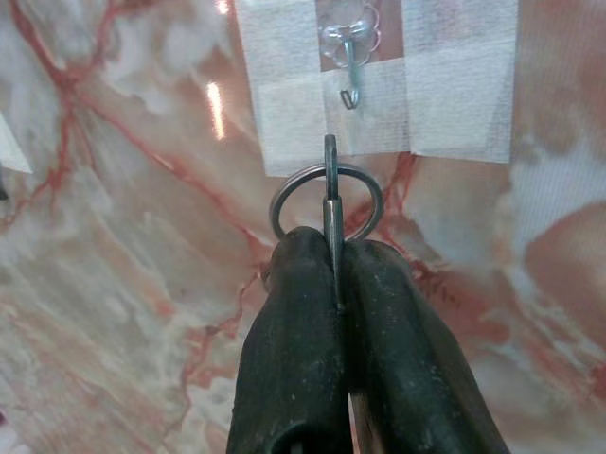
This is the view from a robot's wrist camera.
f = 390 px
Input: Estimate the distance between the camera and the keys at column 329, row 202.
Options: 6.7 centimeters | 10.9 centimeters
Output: 10.9 centimeters
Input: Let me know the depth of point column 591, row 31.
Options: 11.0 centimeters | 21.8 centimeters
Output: 11.0 centimeters
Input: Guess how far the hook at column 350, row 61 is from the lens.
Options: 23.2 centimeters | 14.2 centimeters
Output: 14.2 centimeters
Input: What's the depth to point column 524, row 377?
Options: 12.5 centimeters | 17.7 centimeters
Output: 17.7 centimeters
